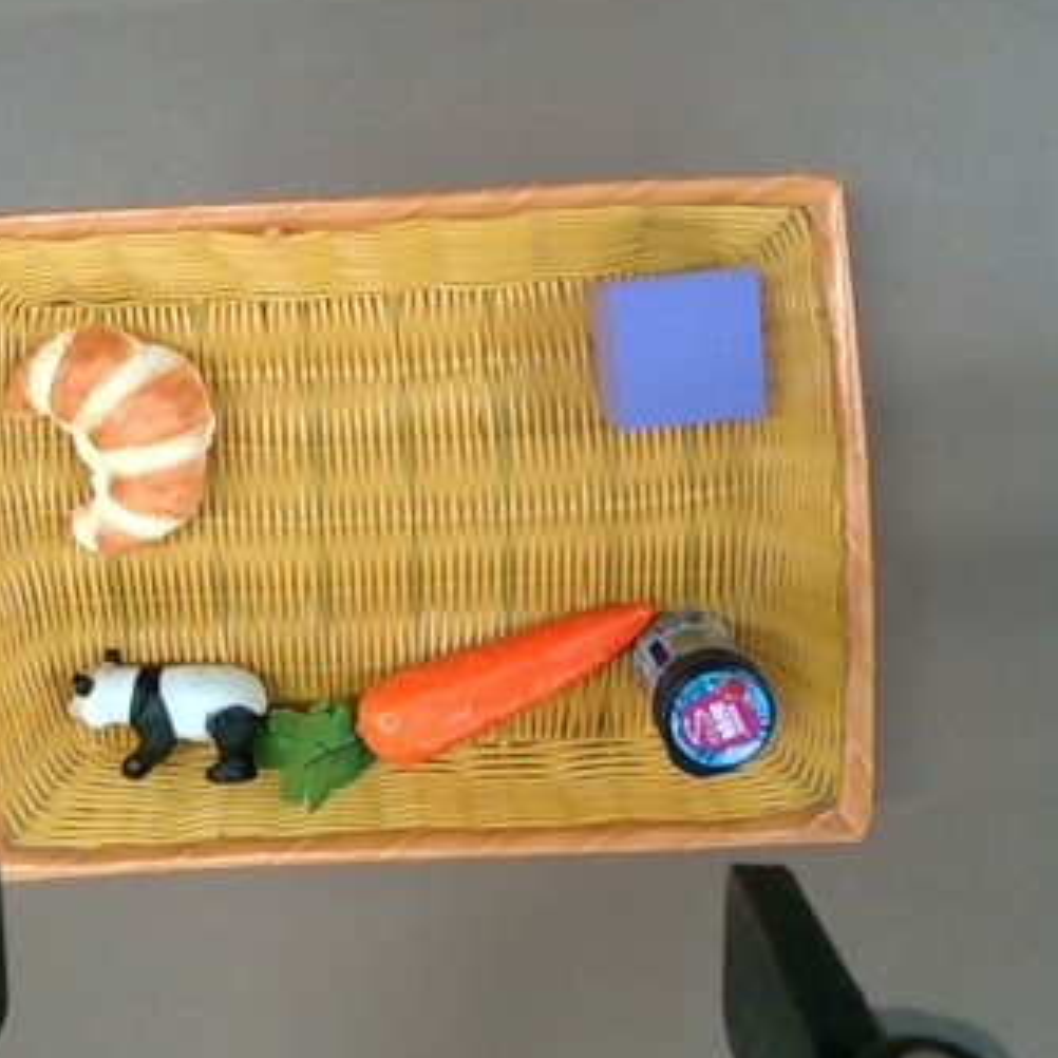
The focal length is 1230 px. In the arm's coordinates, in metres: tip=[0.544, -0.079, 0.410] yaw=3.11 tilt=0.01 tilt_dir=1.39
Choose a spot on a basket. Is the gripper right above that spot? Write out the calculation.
Basket: pixel (426, 489)
Going straight down, the gripper lands at: (421, 517)
Offset right in the image ≈ 0.003 m
Offset up in the image ≈ 0.013 m
Image right, in the arm's axes = (cos(yaw), sin(yaw)) = (cos(3.11), sin(3.11)) = (-1.000, 0.032)
Image up, in the arm's axes = (-sin(yaw), cos(yaw)) = (-0.032, -1.000)
Move = offset right * image right + offset up * image up = 0.003 * (-1.000, 0.032) + 0.013 * (-0.032, -1.000) = (-0.003, -0.013) m
Goal = tip + move = (0.544, -0.079) + (-0.003, -0.013) = (0.541, -0.092) m
Distance to move = sqrt((-0.003)^2 + (-0.013)^2) = 0.013 m
Lined up (within 0.02 m)? 0.013 < 0.02, so yes
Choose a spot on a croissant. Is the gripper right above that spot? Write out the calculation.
Croissant: pixel (131, 403)
Going straight down, the gripper lands at: (421, 517)
Offset right in the image ≈ -0.120 m
Offset up in the image ≈ 0.057 m
Image right, in the arm's axes = (cos(yaw), sin(yaw)) = (cos(3.11), sin(3.11)) = (-1.000, 0.032)
Image up, in the arm's axes = (-sin(yaw), cos(yaw)) = (-0.032, -1.000)
Move = offset right * image right + offset up * image up = -0.120 * (-1.000, 0.032) + 0.057 * (-0.032, -1.000) = (0.118, -0.061) m
Goal = tip + move = (0.544, -0.079) + (0.118, -0.061) = (0.662, -0.140) m
Distance to move = sqrt(0.118^2 + (-0.061)^2) = 0.133 m
Lined up (within 0.02 m)? 0.133 >= 0.02, so no
